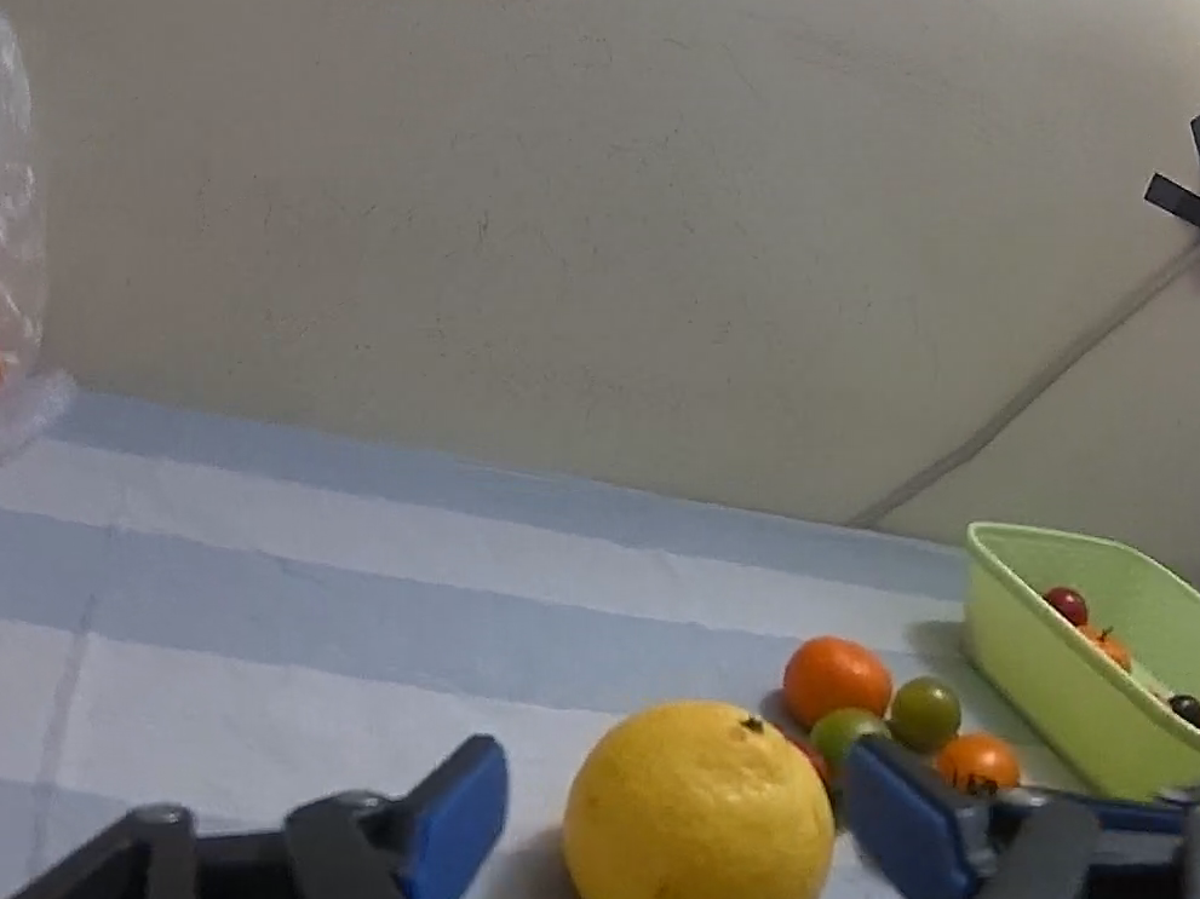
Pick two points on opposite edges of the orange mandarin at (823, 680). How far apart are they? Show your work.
Real size ≈ 3.8 cm
Opposite edges: (781, 688), (888, 669)
Size in pixels = √((888 - 781)² + (688 - 669)²) = 109 px
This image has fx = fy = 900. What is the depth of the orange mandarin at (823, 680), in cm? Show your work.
Depth = focal length · real size / size in pixels = 900 · 3.8 / 109 = 31.4 cm
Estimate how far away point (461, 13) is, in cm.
31.1
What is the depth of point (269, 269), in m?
0.344
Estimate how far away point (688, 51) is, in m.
0.347
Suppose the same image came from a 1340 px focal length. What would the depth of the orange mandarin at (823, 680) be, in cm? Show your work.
Depth = focal length · real size / size in pixels = 1340 · 3.8 / 109 = 46.7 cm
